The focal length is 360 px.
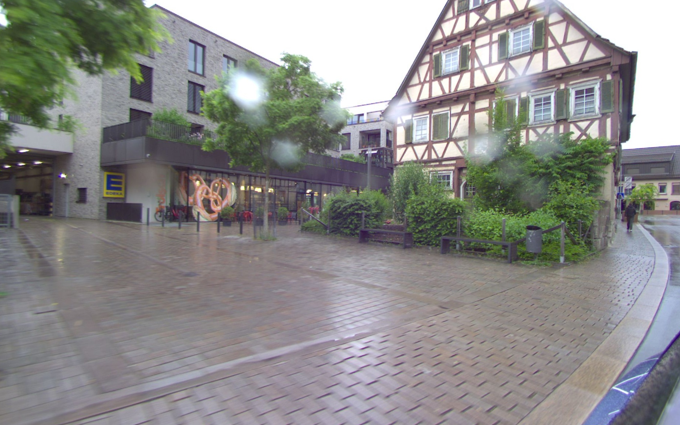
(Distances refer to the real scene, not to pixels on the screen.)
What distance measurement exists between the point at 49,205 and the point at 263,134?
87.6ft

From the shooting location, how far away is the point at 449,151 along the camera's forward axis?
18.1 meters

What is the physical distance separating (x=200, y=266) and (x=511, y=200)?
404 inches

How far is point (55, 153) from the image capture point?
84.4 feet

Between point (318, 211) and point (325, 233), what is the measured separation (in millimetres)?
3093

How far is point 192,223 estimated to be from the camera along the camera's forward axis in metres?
21.0

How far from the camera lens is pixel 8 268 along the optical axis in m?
6.85

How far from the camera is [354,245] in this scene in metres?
12.1

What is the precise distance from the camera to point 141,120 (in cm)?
2009

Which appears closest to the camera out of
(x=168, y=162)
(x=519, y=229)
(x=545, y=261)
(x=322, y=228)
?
(x=545, y=261)

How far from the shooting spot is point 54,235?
43.0 ft

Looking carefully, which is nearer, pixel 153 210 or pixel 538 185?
pixel 538 185

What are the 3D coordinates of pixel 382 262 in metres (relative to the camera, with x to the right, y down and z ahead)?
(1.04, 1.18, 9.01)

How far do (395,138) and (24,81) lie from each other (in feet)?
59.2

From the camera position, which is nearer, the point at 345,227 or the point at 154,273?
the point at 154,273

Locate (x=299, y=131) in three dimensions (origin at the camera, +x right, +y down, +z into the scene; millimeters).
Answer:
(-1358, -2648, 12235)

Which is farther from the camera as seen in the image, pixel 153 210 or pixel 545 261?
pixel 153 210

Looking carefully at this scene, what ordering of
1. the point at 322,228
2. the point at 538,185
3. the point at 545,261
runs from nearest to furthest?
the point at 545,261 → the point at 538,185 → the point at 322,228

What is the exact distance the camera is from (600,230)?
11819mm

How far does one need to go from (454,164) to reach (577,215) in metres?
7.76

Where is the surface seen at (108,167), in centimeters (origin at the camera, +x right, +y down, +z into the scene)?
(-1488, -279, 2303)

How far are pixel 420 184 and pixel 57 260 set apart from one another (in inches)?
415

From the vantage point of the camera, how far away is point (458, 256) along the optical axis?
1079 cm
